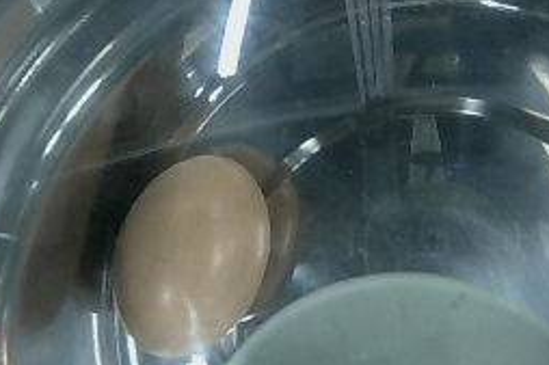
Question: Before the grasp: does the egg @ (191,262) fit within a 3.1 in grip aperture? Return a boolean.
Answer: True

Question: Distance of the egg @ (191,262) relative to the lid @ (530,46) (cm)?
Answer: ~10.7 cm.

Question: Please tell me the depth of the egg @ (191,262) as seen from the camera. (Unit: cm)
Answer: ~27.4 cm.

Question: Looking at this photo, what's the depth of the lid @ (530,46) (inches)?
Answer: ~9.9 in.

